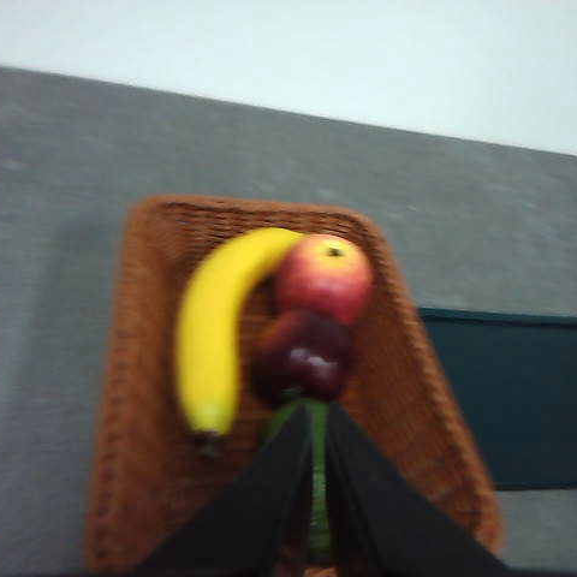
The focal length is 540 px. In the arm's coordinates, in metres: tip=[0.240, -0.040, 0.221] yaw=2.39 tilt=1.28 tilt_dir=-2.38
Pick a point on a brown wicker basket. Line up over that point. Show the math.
Brown wicker basket: pixel (150, 481)
Going straight down, the gripper lands: below the picture
Error right in the picture ~ -0.058 m
Error up in the picture ~ 0.087 m
Picture right, in the arm's axes = (cos(yaw), sin(yaw)) = (cos(2.39), sin(2.39)) = (-0.731, 0.683)
Picture up, in the arm's axes = (-sin(yaw), cos(yaw)) = (-0.683, -0.731)
Move = error right * picture right + error up * picture up = -0.058 * (-0.731, 0.683) + 0.087 * (-0.683, -0.731) = (-0.017, -0.103) m
Target = tip + move = (0.240, -0.040) + (-0.017, -0.103) = (0.223, -0.143) m
Distance to move = sqrt((-0.017)**2 + (-0.103)**2) = 0.104 m
Already lined up (within 0.02 m)? 0.104 >= 0.02, so no
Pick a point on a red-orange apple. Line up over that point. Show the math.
Red-orange apple: pixel (325, 275)
Going straight down, the gripper lands: below the picture
Error right in the picture ~ 0.025 m
Error up in the picture ~ 0.219 m
Picture right, in the arm's axes = (cos(yaw), sin(yaw)) = (cos(2.39), sin(2.39)) = (-0.731, 0.683)
Picture up, in the arm's axes = (-sin(yaw), cos(yaw)) = (-0.683, -0.731)
Move = error right * picture right + error up * picture up = 0.025 * (-0.731, 0.683) + 0.219 * (-0.683, -0.731) = (-0.168, -0.143) m
Target = tip + move = (0.240, -0.040) + (-0.168, -0.143) = (0.072, -0.183) m
Distance to move = sqrt((-0.168)**2 + (-0.143)**2) = 0.221 m
Already lined up (within 0.02 m)? 0.221 >= 0.02, so no
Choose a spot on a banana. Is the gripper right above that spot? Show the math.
Banana: pixel (239, 263)
Going straight down, the gripper lands: below the picture
Error right in the picture ~ -0.034 m
Error up in the picture ~ 0.240 m
Picture right, in the arm's axes = (cos(yaw), sin(yaw)) = (cos(2.39), sin(2.39)) = (-0.731, 0.683)
Picture up, in the arm's axes = (-sin(yaw), cos(yaw)) = (-0.683, -0.731)
Move = error right * picture right + error up * picture up = -0.034 * (-0.731, 0.683) + 0.240 * (-0.683, -0.731) = (-0.139, -0.199) m
Target = tip + move = (0.240, -0.040) + (-0.139, -0.199) = (0.101, -0.239) m
Distance to move = sqrt((-0.139)**2 + (-0.199)**2) = 0.243 m
Lined up (within 0.02 m)? 0.243 >= 0.02, so no
